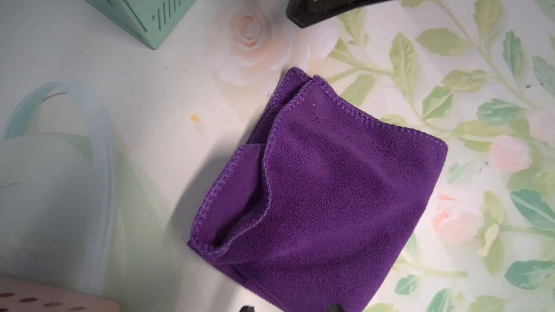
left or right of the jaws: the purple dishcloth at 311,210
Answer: right
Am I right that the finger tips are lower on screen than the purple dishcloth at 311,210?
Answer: yes
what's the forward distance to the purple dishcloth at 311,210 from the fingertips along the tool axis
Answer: 71 mm
